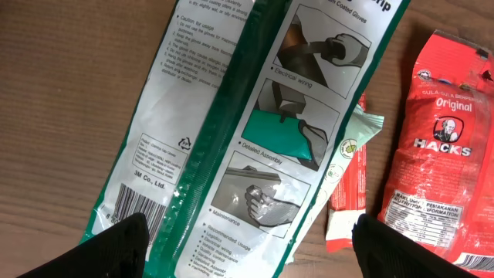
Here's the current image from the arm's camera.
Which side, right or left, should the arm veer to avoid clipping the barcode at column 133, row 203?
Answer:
right
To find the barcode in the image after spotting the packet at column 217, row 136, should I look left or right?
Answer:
left
